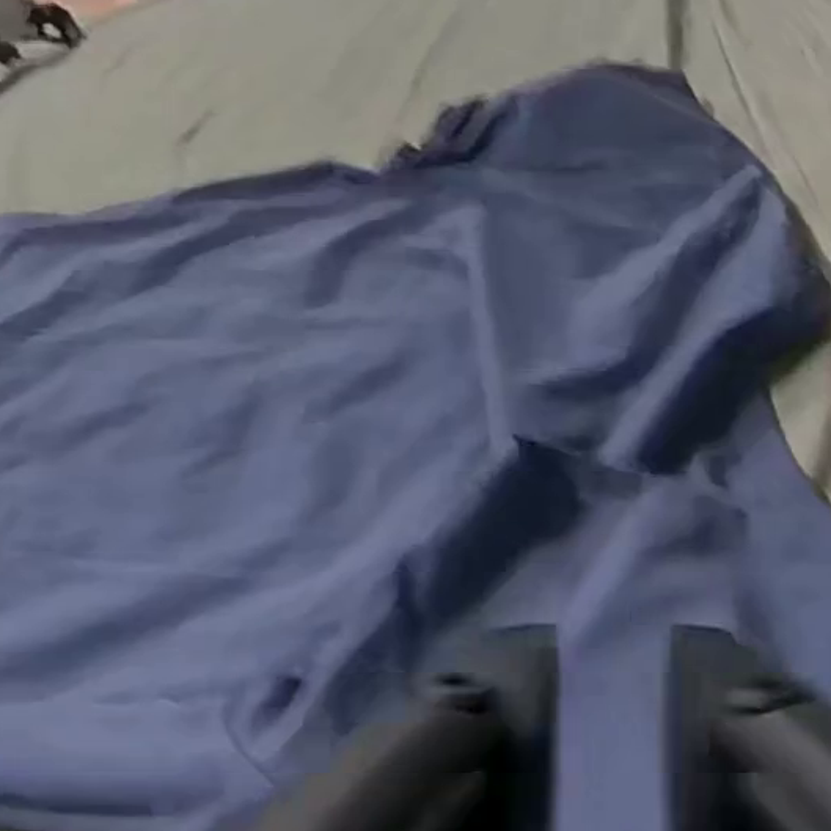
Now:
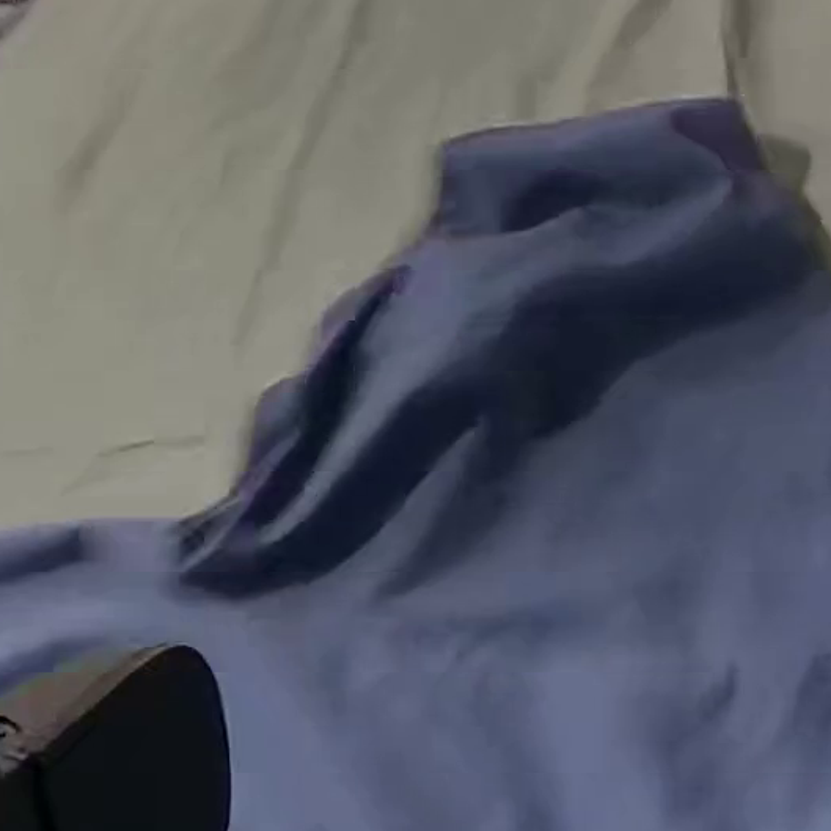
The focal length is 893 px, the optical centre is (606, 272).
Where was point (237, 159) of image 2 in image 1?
[339, 139]
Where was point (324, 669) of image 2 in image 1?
[434, 335]
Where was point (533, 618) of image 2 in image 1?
[562, 307]
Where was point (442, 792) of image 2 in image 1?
[513, 367]
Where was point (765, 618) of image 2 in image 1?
[684, 298]
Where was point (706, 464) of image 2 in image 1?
[653, 251]
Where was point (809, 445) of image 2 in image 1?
[706, 242]
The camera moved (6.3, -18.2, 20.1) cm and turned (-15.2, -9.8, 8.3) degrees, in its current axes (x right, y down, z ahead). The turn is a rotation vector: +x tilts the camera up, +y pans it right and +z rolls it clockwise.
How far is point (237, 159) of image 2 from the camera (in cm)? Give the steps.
Same point in image 1: (339, 139)
Lens distortion: too large to triangulate
Depth by eye ≈ 39.6 cm
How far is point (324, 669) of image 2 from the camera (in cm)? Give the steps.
Same point in image 1: (434, 335)
Lens distortion: too large to triangulate
Depth by eye ≈ 21.8 cm
